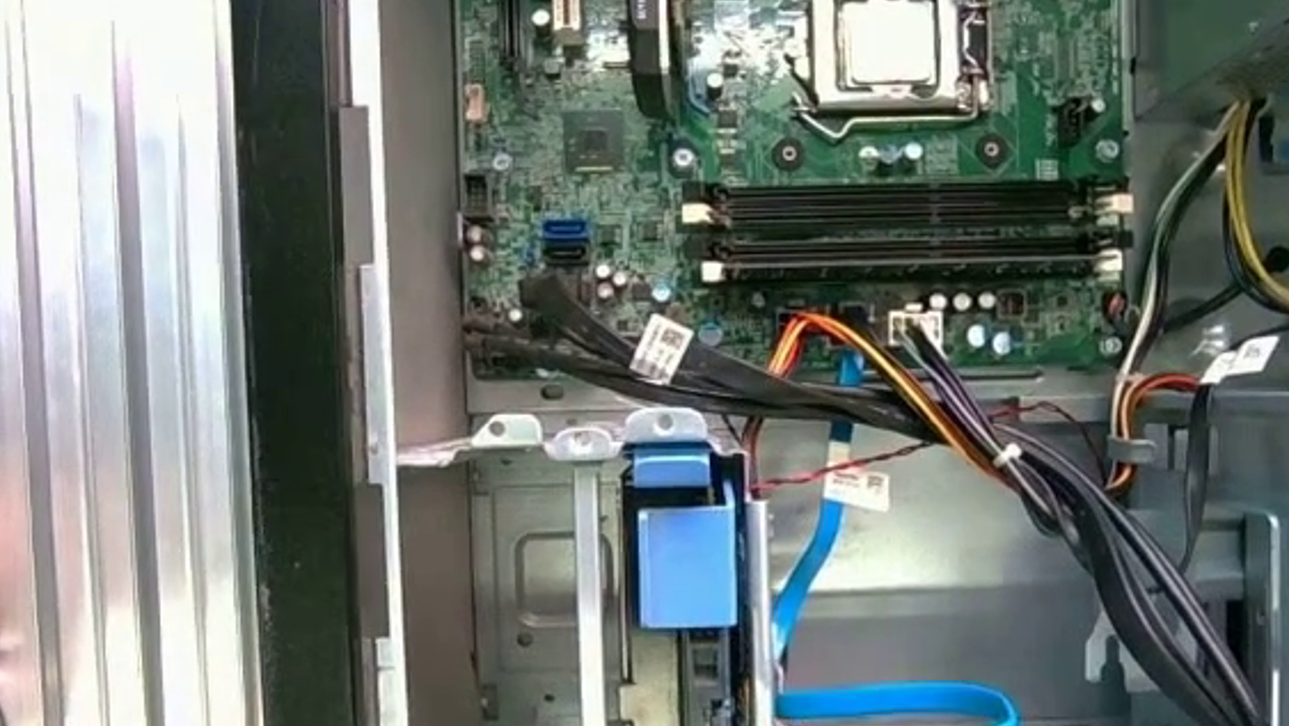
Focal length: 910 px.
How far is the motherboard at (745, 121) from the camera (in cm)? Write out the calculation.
Physical size ~ 24.2 cm
Edges: (461, 121), (1123, 121)
Apparent size = 1123 - 461 = 662 px
Depth = focal length * physical size / apparent size = 910 * 24.2 / 662 = 33.3 cm
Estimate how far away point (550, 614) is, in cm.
35.0
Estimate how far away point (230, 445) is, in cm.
35.2
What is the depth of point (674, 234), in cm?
33.1
